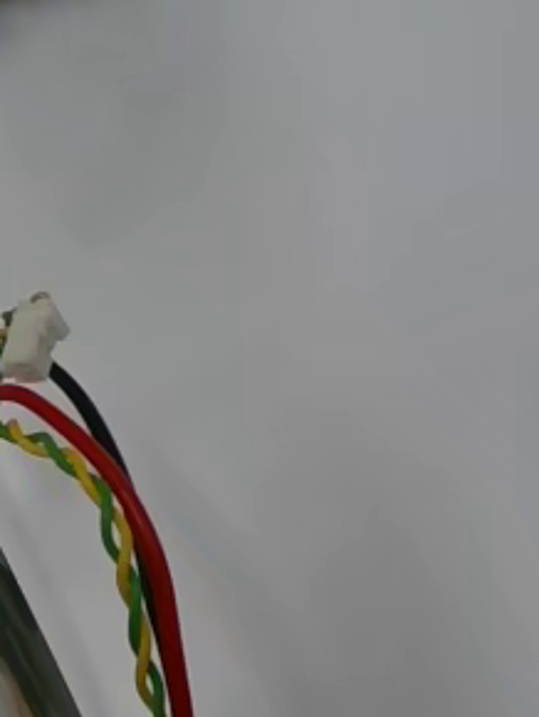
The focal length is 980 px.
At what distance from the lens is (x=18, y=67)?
170 millimetres

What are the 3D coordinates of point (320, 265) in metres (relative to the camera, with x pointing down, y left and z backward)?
(-0.016, -0.009, -0.171)

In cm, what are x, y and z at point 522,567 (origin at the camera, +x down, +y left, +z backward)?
(3.7, -4.5, -17.9)

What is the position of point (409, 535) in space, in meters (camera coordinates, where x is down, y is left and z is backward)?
(0.032, -0.025, -0.180)

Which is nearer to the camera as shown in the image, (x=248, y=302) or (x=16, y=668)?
(x=248, y=302)

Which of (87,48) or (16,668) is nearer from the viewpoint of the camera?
(87,48)

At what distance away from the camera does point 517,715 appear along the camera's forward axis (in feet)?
0.610

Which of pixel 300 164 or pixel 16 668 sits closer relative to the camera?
pixel 300 164

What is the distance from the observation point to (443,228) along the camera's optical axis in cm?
16.7

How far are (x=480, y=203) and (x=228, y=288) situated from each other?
0.045 m

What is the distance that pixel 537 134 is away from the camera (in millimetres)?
162

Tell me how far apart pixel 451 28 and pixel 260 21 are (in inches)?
1.22

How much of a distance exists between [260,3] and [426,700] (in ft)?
0.427

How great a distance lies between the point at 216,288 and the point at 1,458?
5.6 centimetres

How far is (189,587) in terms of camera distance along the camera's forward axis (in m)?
0.189

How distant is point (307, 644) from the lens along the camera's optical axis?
188mm

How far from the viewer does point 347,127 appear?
0.165m

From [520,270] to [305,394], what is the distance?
43 mm

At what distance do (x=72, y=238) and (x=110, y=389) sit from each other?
1.14 inches

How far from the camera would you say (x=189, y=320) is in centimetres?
17.7

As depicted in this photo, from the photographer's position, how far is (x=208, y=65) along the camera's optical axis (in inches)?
6.52
